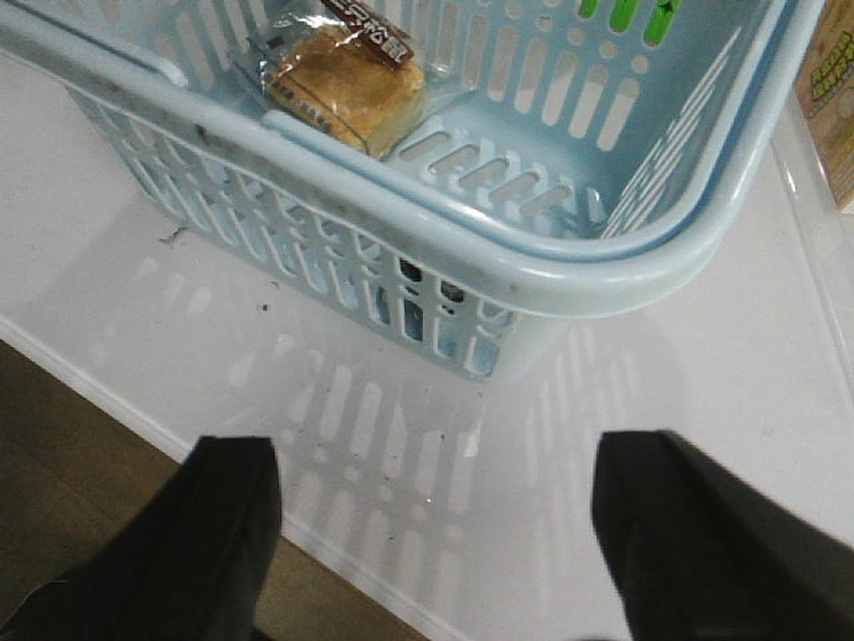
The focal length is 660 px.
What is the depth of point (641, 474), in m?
0.096
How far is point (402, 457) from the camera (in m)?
0.347
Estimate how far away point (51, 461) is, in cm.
111.0
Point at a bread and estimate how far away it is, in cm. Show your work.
Position in the image: (334, 83)
Opposite edges: (287, 56), (418, 121)
Apparent span = √((418 − 287)² + (121 − 56)²) = 146 px
Physical span ≈ 8.7 cm
Depth = focal length × physical span ÷ apparent span = 660 × 8.7 ÷ 146 = 39.3 cm
